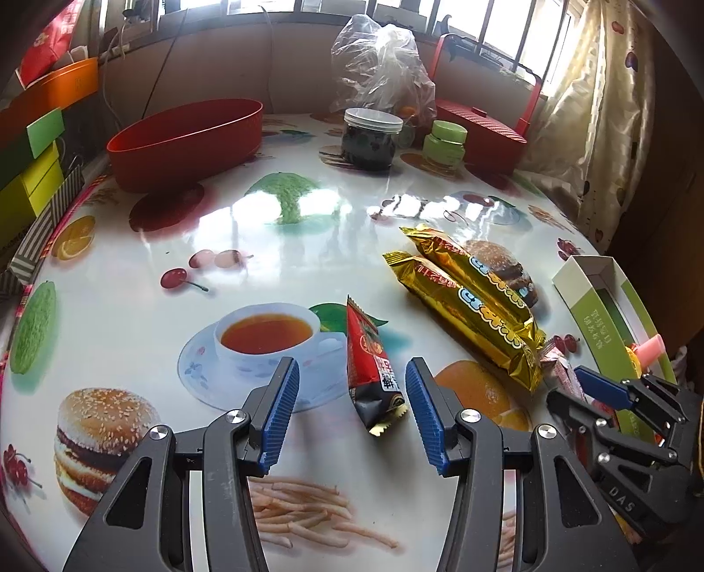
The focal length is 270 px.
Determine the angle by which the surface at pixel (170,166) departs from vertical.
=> 1 deg.
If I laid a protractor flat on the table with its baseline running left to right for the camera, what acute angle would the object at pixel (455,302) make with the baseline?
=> 44 deg.
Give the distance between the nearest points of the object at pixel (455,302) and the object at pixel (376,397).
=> 47 mm.
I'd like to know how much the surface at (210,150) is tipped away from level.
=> 89 deg.
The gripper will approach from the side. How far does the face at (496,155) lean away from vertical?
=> 2 deg.
